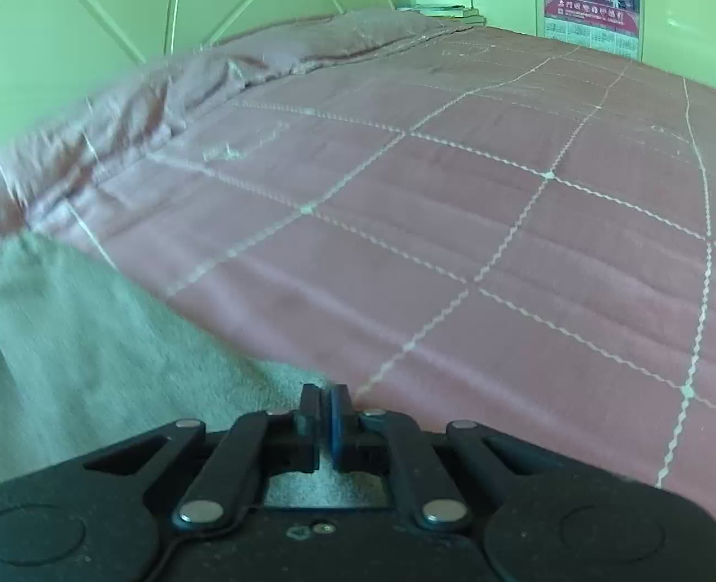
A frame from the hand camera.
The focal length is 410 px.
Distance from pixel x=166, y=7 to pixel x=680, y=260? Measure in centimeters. 100.7 centimeters
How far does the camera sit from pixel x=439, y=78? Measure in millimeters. 553 millimeters
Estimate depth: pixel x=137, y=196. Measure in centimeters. 40.1 centimeters
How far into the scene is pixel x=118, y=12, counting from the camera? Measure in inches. 24.5 inches
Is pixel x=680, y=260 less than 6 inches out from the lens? no
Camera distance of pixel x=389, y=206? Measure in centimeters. 33.3 centimeters
